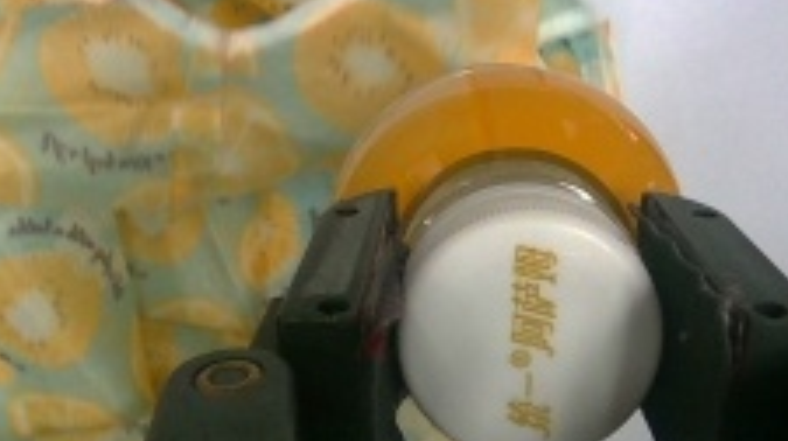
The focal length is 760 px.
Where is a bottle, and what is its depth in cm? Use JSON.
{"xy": [516, 162], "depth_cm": 11.5}
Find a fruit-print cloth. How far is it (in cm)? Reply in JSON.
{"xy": [145, 64], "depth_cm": 23.3}
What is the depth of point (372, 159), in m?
0.133
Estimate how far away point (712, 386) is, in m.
0.079
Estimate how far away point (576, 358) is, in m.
0.089
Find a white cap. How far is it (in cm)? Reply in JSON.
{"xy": [534, 306], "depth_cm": 8.8}
